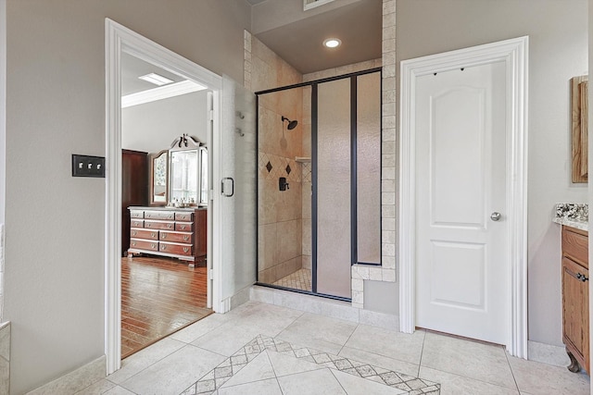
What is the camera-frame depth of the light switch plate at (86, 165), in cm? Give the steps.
Edge pixels: (71, 165), (105, 165)
True size parallel to the image plane ≈ 18.9 cm
Apparent size = 105 - 71 = 34 px
Focal length ≈ 310 px
Depth = focal length * true size / apparent size = 310 * 18.9 / 34 = 172.3 cm
